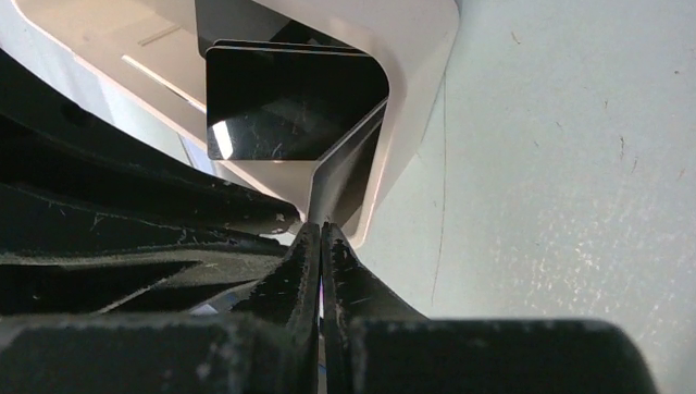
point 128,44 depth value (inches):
11.0
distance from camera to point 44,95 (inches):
4.9
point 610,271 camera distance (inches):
7.6
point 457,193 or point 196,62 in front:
point 457,193
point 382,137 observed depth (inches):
5.9
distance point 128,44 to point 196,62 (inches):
1.9
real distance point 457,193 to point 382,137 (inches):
3.3
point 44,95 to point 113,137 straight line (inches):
0.8
